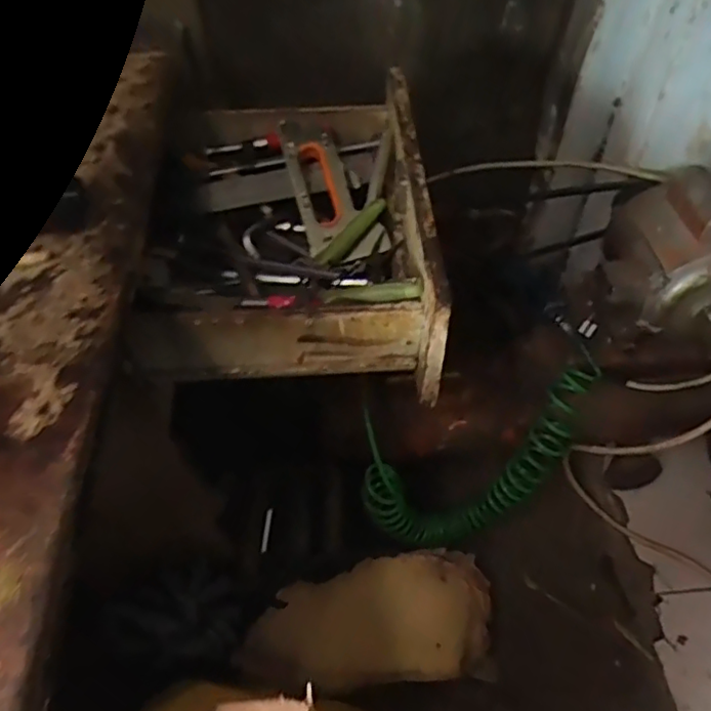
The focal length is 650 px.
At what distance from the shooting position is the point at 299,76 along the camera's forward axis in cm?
80.2

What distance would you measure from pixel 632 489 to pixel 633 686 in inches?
12.81

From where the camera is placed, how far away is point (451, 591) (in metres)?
0.953

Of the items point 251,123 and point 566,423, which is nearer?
point 251,123

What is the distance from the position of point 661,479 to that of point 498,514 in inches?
12.73

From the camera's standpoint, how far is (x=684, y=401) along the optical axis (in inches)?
39.13

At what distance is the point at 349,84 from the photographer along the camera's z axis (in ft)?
2.613

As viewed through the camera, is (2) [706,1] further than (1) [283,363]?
Yes

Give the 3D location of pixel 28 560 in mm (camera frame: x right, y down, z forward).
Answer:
(-179, 112, 353)

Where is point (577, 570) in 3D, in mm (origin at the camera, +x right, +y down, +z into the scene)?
(365, 354, 1065)

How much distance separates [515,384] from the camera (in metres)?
0.953

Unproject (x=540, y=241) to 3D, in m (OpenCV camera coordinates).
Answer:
(0.321, -0.198, 1.123)

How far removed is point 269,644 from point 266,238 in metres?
0.497

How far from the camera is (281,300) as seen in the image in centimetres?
61.1

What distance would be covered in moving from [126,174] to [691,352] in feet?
2.598

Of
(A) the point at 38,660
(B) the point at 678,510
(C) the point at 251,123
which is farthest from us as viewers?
(B) the point at 678,510

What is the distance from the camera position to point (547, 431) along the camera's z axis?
956 mm

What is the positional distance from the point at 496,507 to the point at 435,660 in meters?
0.254

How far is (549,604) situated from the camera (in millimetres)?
1026

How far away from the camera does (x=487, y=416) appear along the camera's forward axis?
3.162 feet

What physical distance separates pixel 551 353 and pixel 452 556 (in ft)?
1.124

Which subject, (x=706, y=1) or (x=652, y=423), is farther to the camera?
(x=652, y=423)

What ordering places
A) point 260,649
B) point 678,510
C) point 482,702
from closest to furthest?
1. point 260,649
2. point 482,702
3. point 678,510
